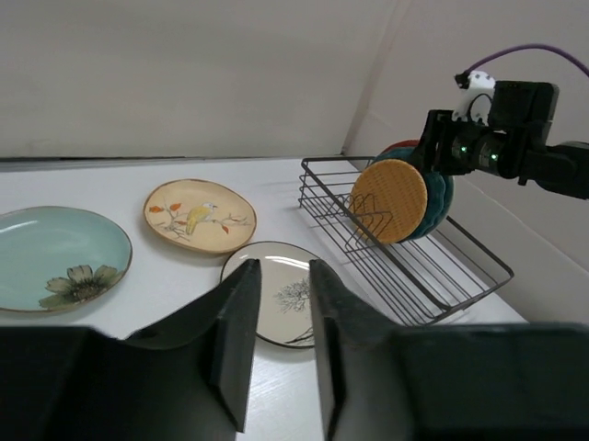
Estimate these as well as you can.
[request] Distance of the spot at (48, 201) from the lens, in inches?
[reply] About 22.4 in from the camera.
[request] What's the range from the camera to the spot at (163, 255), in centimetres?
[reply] The depth is 56.4 cm.
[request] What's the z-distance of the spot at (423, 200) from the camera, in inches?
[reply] 26.8 in from the camera.
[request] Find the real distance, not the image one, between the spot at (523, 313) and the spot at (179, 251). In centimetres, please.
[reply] Best guess: 75.4 cm.
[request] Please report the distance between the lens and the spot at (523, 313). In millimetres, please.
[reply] Maybe 807 mm.
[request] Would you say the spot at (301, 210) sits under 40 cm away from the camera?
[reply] no
